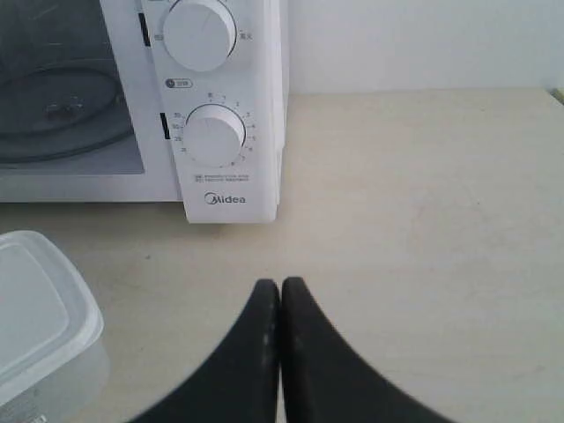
In the comparison between the dial and the container, the closer to the camera is the container.
Edge to edge, the dial spans 46 mm.
The segment joining the dial at [213, 134] and the container at [40, 316] has a length of 164 mm.
